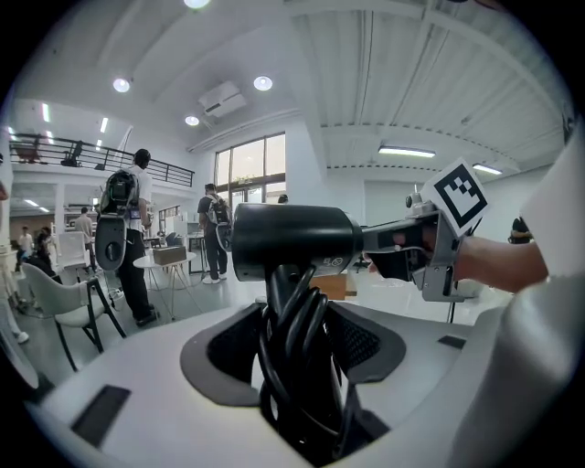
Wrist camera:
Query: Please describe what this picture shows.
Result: A wide-angle view of a bright, high-ceilinged indoor space shows robotic equipment with cables and a square black-and-white marker in the foreground, while several people stand among chairs and tables in the background.
Query: How far away from the viewer does the spot at pixel (298, 165) sit (m)?
Result: About 3.82 m from the camera.
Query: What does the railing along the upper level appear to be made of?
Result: The railing appears to be made of metal.
Query: Estimate the camera's range to the spot at (292, 239). Report lengths in m.
Result: The spot at (292, 239) sits about 0.11 m away.
Query: Estimate depth: the spot at pixel (249, 263). Report lengths in m.
Result: The spot at pixel (249, 263) sits about 0.11 m away.
Query: How far does the spot at pixel (172, 303) lie from the point of view of this shot (m)?
Result: 1.21 m.
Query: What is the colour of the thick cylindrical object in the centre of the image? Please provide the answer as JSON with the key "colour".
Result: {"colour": "black"}
